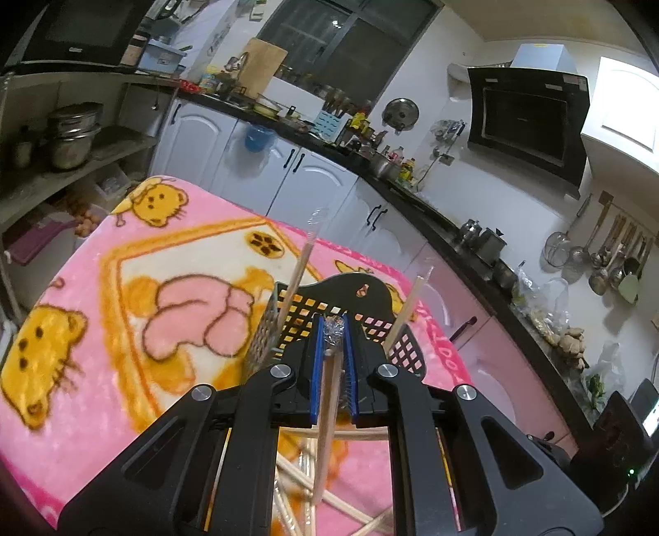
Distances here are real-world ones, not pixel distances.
The distance from the spot at (505, 183) to the spot at (508, 148) is 8.3 inches.
The spot at (508, 148) appears at a camera distance of 42.2 inches.
Looking at the spot at (253, 168) and the spot at (279, 97), what sits nearer the lens is the spot at (253, 168).
A string stretched from the spot at (265, 377) to the spot at (515, 155) would measure 61.3 inches.
The spot at (447, 94) is at a depth of 69.1 inches.
The z-distance from the camera to the spot at (265, 377) is 2.9 inches.
The spot at (505, 183) sits 46.0 inches from the camera.
